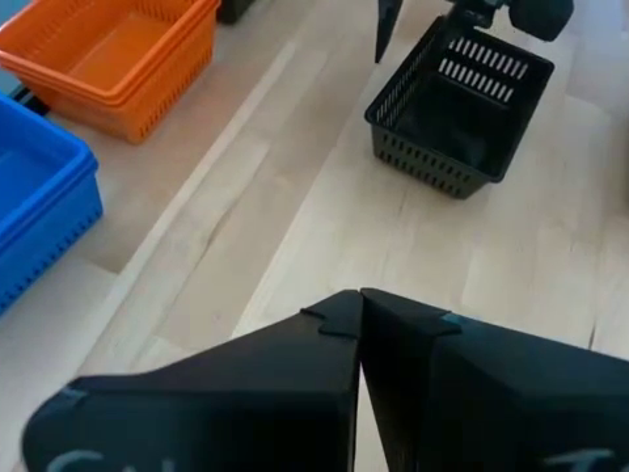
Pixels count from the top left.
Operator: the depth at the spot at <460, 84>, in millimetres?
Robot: 439
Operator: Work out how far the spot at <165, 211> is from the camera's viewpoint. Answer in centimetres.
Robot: 34
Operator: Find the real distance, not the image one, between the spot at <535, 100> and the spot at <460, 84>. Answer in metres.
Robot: 0.09
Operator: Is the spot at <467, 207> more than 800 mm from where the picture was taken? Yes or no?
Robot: no
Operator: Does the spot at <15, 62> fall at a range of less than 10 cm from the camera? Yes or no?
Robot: no
